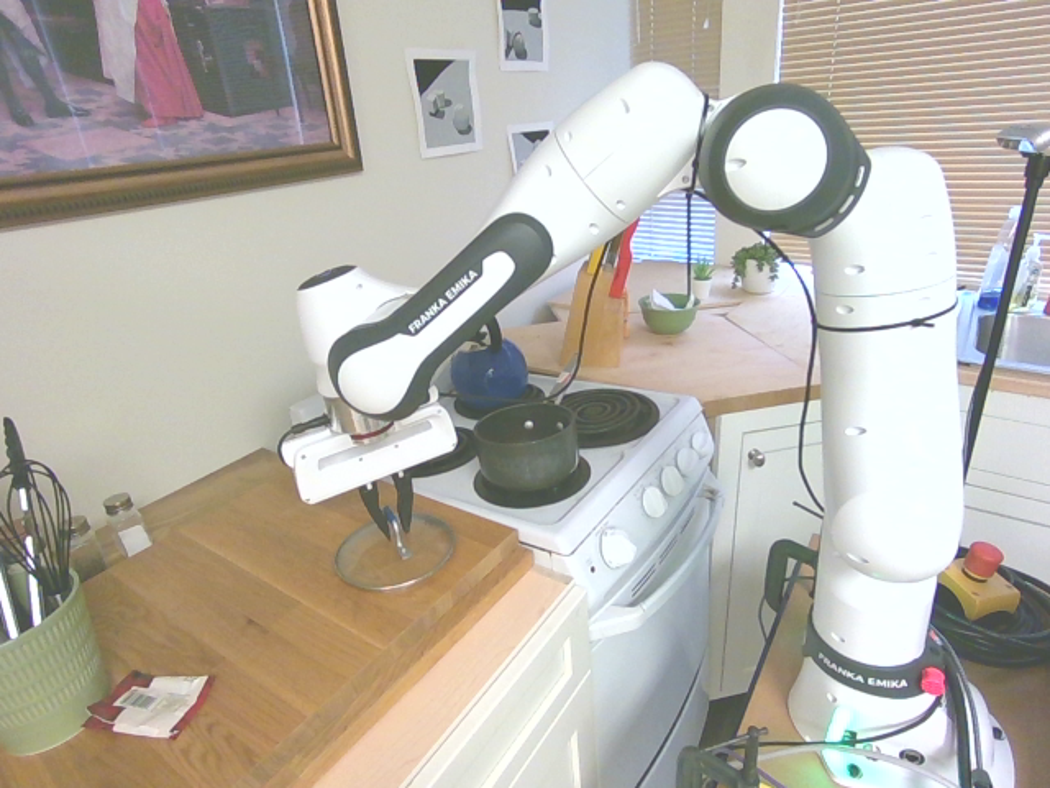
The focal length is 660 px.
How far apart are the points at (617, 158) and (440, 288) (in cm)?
18.6
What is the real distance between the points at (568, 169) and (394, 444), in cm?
39.6
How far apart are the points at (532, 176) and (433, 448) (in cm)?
37.9
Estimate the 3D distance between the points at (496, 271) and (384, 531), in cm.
41.6
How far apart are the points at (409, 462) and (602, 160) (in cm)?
43.8
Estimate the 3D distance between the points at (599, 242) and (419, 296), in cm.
17.3
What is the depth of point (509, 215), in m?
0.57
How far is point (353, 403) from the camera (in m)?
0.63
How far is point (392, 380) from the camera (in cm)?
61.1
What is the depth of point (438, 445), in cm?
82.8
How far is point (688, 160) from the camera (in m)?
0.56
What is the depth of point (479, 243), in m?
0.57
